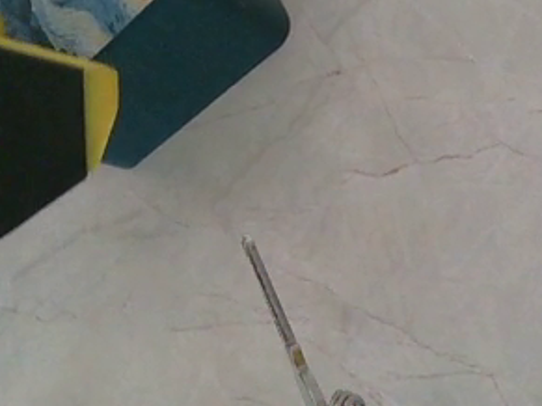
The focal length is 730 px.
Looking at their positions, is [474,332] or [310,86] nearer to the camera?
[474,332]

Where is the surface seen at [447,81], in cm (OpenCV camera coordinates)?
(7.1, -4.9, 29.0)

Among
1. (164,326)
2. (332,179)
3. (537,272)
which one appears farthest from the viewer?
(164,326)

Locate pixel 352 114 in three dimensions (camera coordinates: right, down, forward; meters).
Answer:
(0.036, -0.038, 0.314)

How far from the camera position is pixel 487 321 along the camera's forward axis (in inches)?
10.50

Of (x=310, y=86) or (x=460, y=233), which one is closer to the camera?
(x=460, y=233)

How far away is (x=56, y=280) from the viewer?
0.409 m

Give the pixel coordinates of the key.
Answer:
(284, 326)

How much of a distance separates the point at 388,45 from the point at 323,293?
0.357ft

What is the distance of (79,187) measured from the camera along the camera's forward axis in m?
0.409

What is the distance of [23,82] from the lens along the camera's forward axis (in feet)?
0.692

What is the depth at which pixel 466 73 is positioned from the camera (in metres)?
0.286

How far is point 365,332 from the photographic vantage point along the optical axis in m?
0.295

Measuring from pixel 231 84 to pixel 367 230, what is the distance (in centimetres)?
10.4

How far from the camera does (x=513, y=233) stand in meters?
0.266

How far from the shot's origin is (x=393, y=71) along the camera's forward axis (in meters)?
0.305

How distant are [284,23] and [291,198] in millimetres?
81

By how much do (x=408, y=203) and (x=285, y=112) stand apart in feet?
0.251
